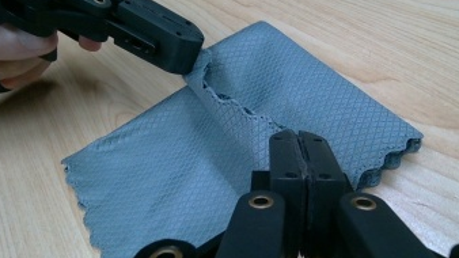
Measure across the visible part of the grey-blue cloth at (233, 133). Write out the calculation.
Actual size ≈ 15.0 cm
Endpoints: (77, 191), (357, 88)
Apparent size = √((357 - 77)² + (191 - 88)²) = 298 px
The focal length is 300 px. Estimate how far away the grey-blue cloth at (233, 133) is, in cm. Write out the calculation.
Depth = focal length × actual size / apparent size = 300 × 15.0 / 298 = 15.1 cm
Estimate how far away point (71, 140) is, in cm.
17.9
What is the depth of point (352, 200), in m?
0.07
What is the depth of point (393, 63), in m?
0.17
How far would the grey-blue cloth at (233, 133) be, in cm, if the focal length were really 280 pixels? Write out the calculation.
Depth = focal length × actual size / apparent size = 280 × 15.0 / 298 = 14.1 cm
